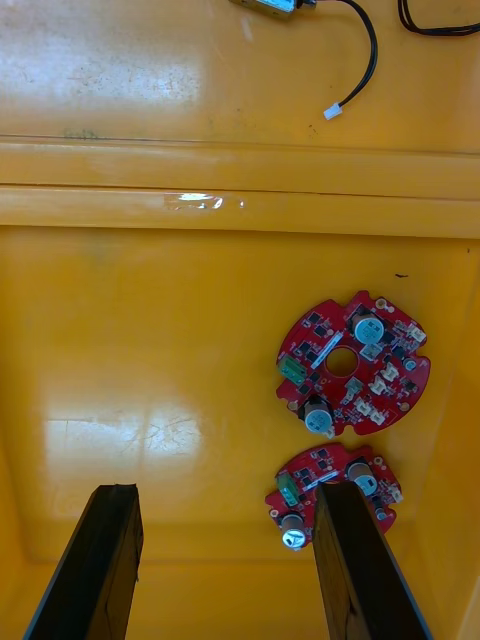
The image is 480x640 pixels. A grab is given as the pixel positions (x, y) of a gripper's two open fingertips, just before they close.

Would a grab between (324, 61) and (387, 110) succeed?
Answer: Yes

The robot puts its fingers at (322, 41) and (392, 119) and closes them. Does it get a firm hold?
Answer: Yes

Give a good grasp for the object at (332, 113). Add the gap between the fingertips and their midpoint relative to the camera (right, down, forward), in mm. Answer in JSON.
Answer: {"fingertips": [[334, 69], [378, 103]], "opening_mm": 28, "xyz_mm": [63, -112, 195]}

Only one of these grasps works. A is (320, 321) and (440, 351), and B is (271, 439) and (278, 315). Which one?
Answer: A

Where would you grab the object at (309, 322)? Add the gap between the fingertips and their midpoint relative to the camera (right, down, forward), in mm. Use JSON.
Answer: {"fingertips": [[281, 346], [361, 437]], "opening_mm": 90, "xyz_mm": [60, 54, 251]}

